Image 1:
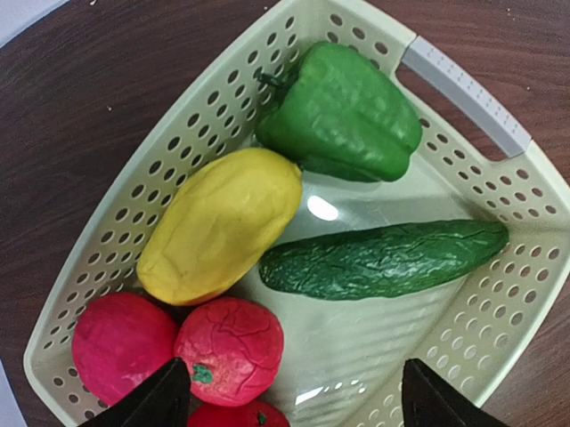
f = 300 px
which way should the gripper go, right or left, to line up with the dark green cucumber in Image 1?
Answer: right
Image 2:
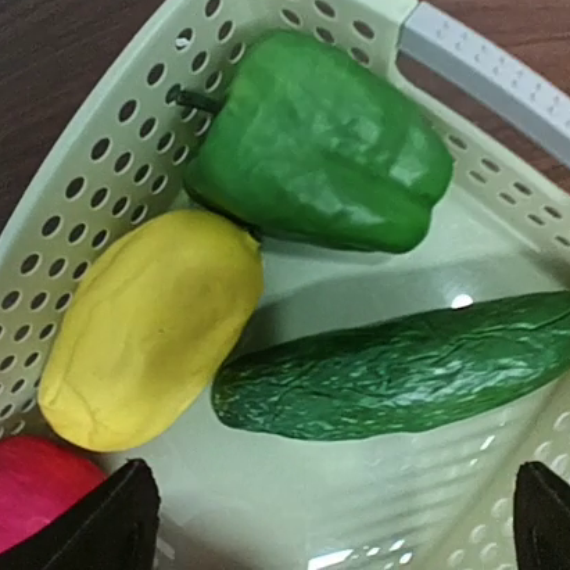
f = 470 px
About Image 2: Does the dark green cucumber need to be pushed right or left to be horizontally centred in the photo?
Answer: left
